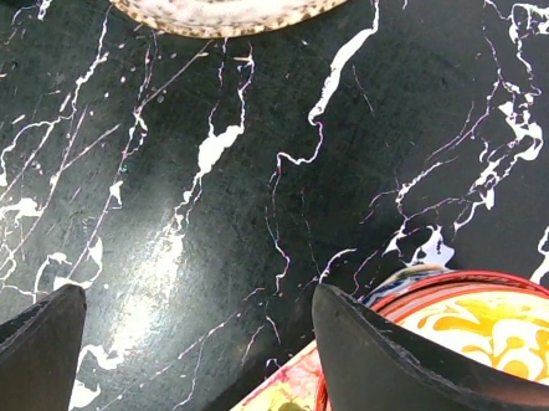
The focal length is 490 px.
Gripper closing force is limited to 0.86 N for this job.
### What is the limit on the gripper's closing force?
The closing force is limited to 0.86 N.

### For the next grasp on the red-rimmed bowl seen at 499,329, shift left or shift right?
Right

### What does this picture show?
Two dark gripper fingers reach over a shiny black surface with white veins, with colourful round dishware at the lower right and the edge of a speckled round item at the top.

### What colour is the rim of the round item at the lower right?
Its rim is red.

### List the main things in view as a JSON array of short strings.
["dark marbled surface", "speckled round item", "round patterned dishware", "two gripper fingers"]

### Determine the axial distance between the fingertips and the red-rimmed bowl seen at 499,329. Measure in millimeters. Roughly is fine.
About 24 mm

